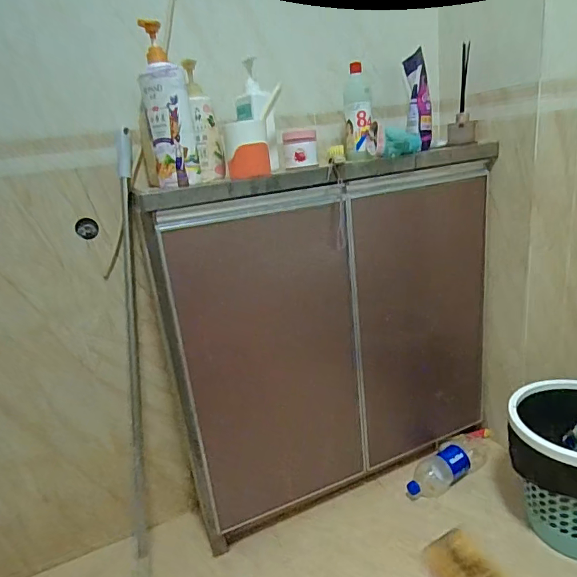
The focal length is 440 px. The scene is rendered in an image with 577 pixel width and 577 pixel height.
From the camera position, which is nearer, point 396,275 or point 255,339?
point 255,339

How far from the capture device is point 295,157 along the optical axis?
841mm

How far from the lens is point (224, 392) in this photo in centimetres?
89.6

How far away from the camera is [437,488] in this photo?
1.06m

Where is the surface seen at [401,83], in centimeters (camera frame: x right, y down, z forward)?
(26.9, -48.9, 104.4)

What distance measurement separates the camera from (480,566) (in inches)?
13.21

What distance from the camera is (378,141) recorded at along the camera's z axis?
91.2 cm

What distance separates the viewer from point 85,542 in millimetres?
1051

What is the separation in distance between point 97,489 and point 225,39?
105.2cm

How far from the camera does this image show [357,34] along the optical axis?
101.9 centimetres

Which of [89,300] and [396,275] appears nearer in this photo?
[89,300]

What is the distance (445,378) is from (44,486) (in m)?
1.00

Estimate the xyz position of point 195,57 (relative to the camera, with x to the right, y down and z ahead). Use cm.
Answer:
(-18.3, -45.3, 86.0)

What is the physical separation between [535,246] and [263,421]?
0.71 meters

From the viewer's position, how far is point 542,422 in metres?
0.98

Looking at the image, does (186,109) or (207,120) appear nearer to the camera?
(186,109)

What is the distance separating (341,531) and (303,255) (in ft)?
2.04

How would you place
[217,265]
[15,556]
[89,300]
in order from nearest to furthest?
[217,265]
[89,300]
[15,556]

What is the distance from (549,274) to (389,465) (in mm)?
593

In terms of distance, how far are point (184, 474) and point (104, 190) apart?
2.231 ft

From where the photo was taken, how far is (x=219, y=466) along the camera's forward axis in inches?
36.11

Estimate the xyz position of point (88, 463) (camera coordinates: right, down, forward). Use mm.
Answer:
(-468, 410, 1024)

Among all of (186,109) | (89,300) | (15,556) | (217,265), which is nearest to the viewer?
(186,109)
